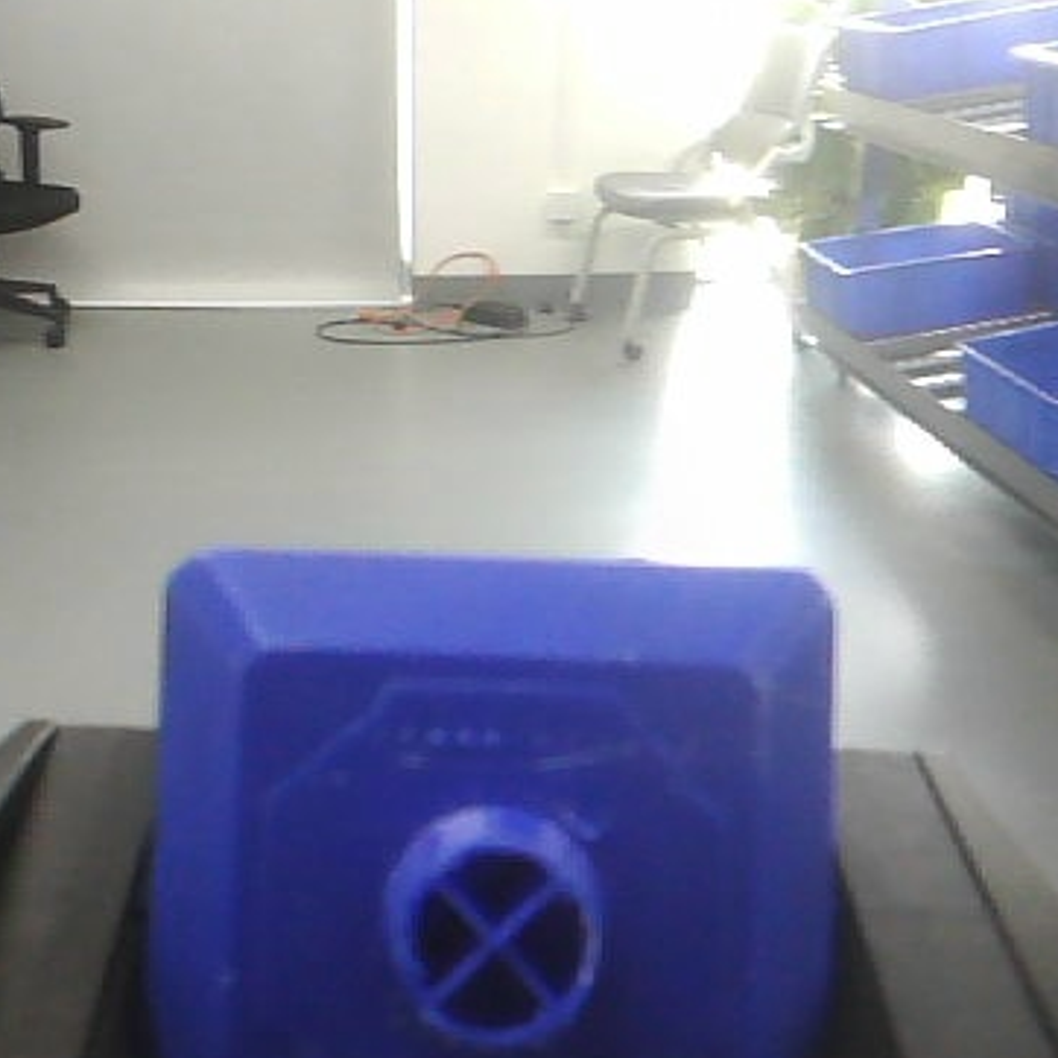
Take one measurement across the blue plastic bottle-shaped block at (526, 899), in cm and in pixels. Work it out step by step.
Actual size ≈ 4.2 cm
Endpoints: (153, 886), (833, 911)
Size in pixels = sqrt((833 - 153)^2 + (911 - 886)^2) = 680 px
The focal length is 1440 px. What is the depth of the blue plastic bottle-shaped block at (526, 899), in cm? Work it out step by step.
Distance from the camera = focal length * actual size / size in pixels = 1440 * 4.2 / 680 = 8.9 cm
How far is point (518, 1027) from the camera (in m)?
0.08
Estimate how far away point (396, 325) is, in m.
4.11
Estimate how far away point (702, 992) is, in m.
0.09
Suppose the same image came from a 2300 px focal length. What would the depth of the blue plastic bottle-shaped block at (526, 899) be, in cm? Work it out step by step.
Distance from the camera = focal length * actual size / size in pixels = 2300 * 4.2 / 680 = 14.2 cm
